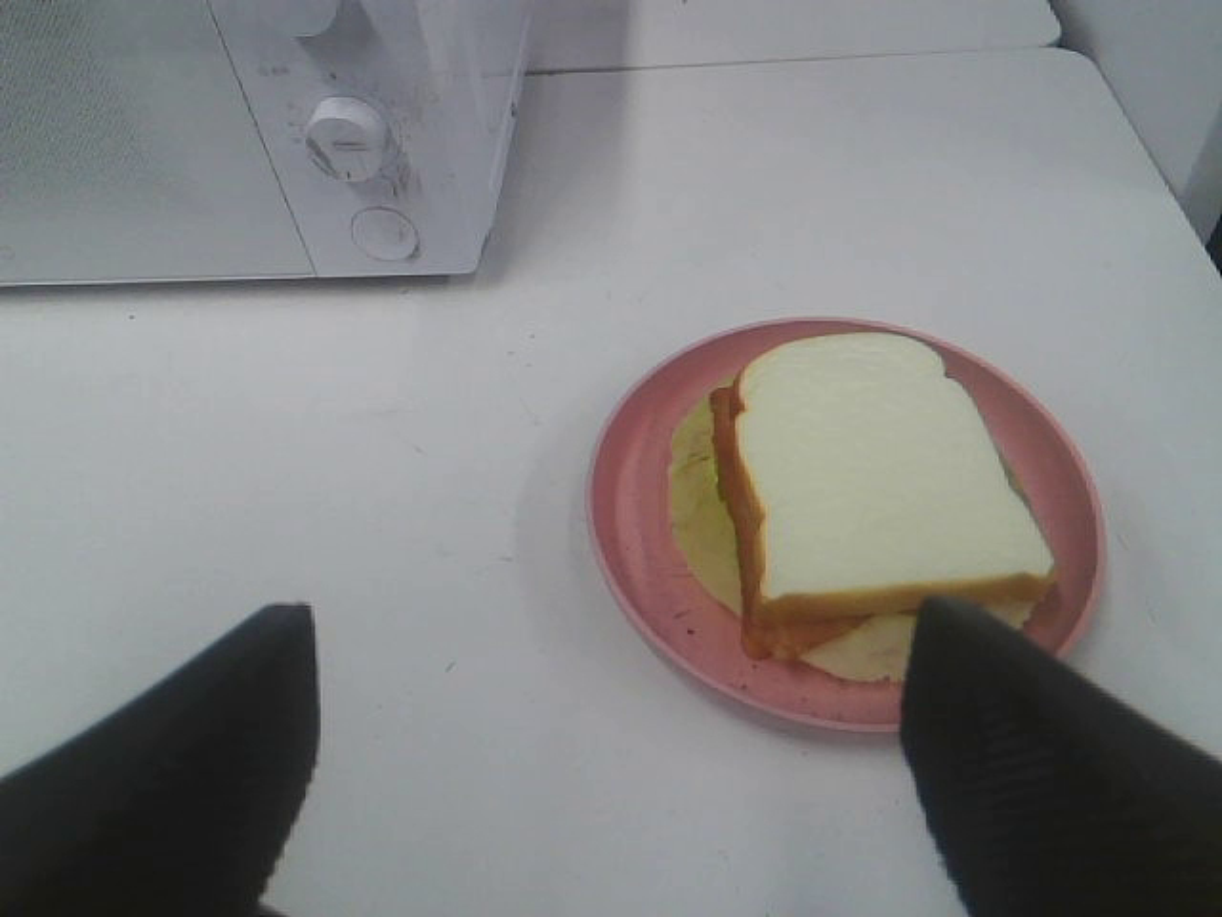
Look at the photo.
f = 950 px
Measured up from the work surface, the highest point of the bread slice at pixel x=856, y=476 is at 5 centimetres.
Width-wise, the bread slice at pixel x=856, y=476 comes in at 11 centimetres.
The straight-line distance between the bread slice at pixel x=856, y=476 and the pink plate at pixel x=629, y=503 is 10 centimetres.
